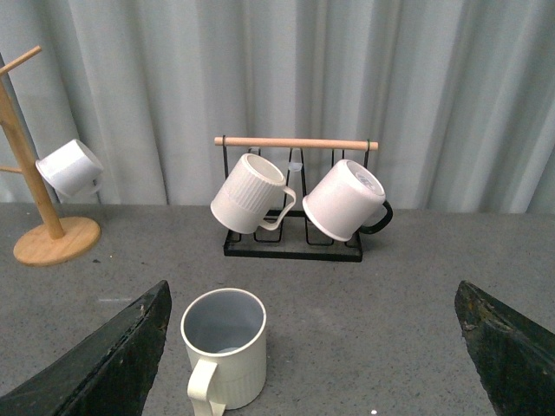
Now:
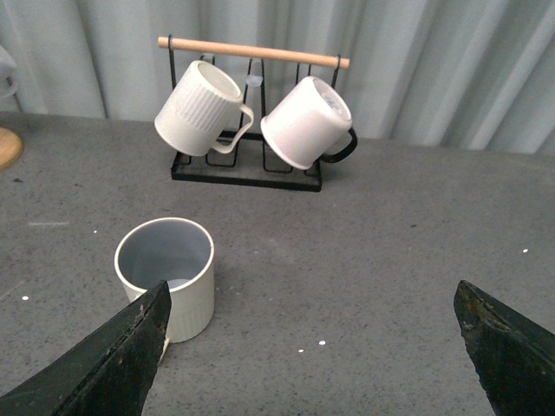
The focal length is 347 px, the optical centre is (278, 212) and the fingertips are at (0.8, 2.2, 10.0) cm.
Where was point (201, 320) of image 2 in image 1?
[254, 387]
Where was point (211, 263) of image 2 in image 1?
[264, 330]
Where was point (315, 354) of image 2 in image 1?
out of view
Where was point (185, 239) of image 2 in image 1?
[240, 308]
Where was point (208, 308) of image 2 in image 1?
[261, 375]
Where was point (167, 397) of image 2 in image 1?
out of view
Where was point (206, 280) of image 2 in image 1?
[259, 346]
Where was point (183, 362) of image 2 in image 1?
out of view
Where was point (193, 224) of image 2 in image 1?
[247, 294]
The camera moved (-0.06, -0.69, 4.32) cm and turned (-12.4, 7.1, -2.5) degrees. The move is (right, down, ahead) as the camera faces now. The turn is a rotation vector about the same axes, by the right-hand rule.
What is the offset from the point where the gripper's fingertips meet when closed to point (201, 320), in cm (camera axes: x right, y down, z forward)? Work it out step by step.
In image 1: (254, 387)
Lens distortion: small, but there's too little parallax to triangulate reliably
Depth by eye ≈ 32.7 cm
Right of the camera = (x − centre x) × depth / focal length = (201 − 278) × 32.7 / 347 = -7.3 cm
Down from the camera = (y − centre y) × depth / focal length = (320 − 212) × 32.7 / 347 = 10.2 cm
From the fingertips = (right, down, depth) − fingertips = (-7.3, 10.2, 32.7) − (0.8, 2.2, 10.0) = (-8.1, 8.0, 22.7) cm
Between the fingers? no
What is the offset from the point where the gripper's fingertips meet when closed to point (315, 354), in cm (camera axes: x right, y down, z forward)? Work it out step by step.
In image 1: out of view, so can't triangulate
Depth by eye ≈ 33.9 cm
Right of the camera ≈ 3.7 cm
Down from the camera ≈ 14.1 cm
From the fingertips = (right, down, depth) − fingertips = (3.7, 14.1, 33.9) − (0.8, 2.2, 10.0) = (2.9, 11.9, 23.9) cm
Between the fingers? no
